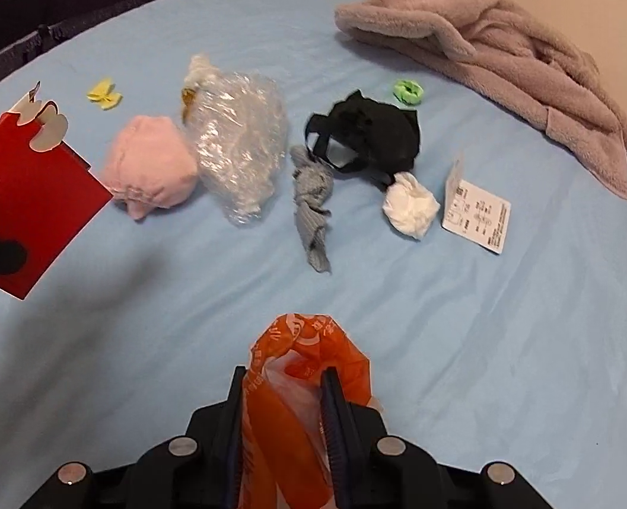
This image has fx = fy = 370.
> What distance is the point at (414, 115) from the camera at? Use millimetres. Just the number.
355
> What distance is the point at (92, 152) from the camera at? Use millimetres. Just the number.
374
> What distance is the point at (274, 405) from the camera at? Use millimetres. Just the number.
107
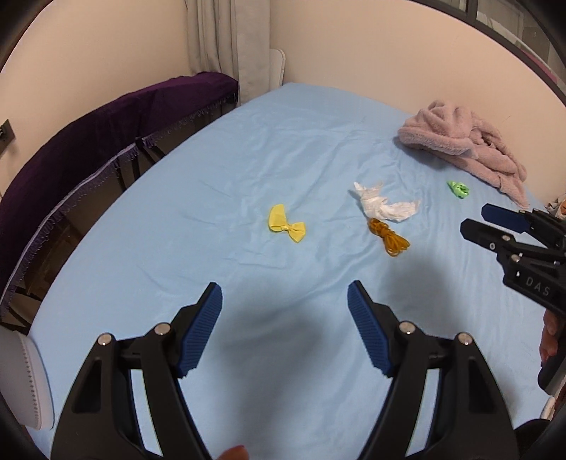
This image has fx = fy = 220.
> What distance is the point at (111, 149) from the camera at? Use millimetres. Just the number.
449
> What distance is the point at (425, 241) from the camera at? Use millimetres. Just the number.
324
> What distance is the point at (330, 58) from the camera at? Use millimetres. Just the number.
659
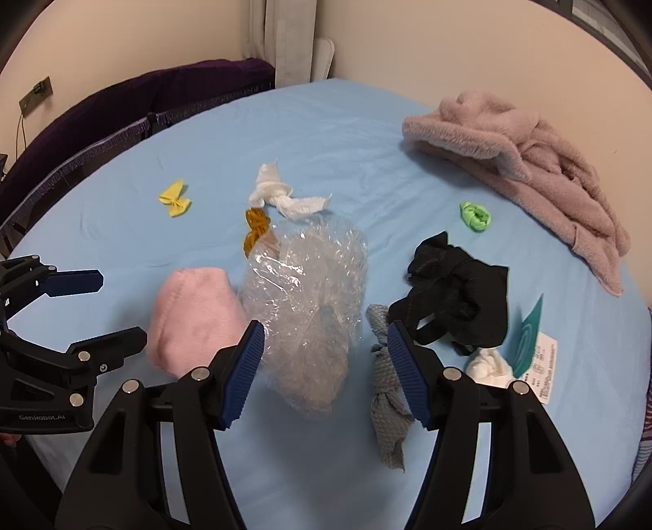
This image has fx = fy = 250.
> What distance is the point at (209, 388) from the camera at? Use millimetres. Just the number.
70
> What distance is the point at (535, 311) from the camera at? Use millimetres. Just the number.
196
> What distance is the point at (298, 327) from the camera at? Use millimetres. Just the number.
161
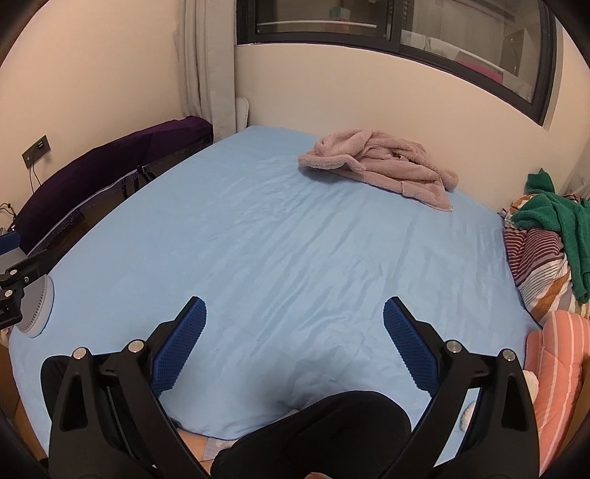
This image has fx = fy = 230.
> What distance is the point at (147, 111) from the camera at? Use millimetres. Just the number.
978
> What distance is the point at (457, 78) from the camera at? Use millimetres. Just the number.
543
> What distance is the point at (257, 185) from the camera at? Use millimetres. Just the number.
750
